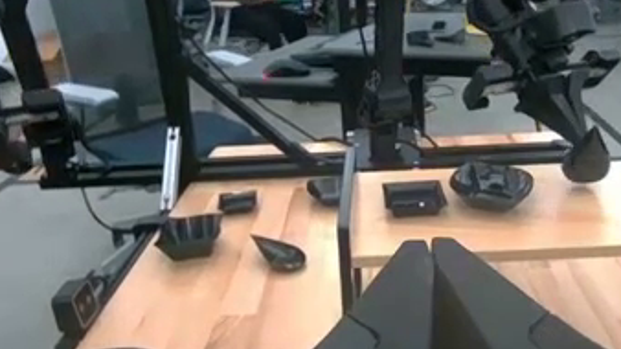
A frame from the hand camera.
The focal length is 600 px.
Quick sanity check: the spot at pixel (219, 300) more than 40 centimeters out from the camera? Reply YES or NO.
YES

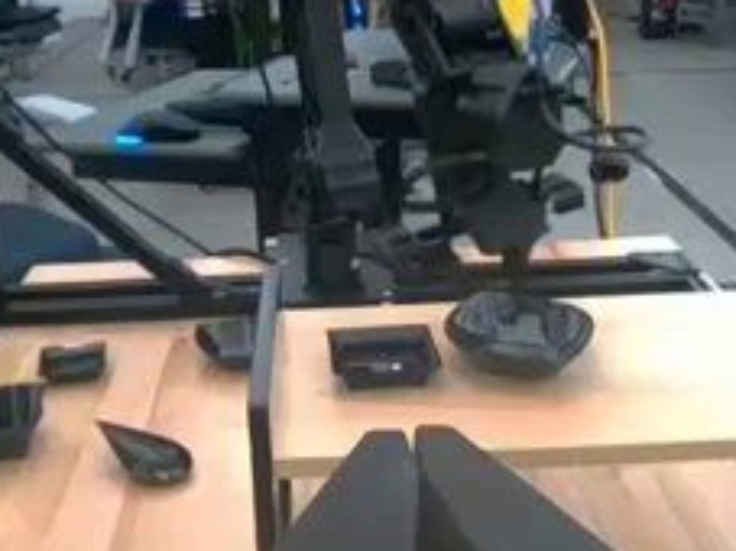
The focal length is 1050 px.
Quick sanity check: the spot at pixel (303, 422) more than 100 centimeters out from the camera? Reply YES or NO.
NO

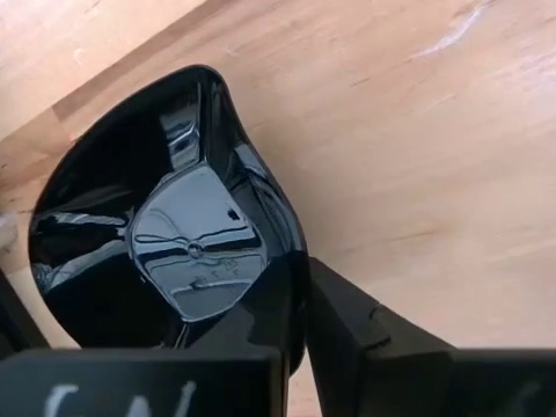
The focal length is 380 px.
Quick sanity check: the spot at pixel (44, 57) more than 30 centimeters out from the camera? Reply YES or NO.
NO

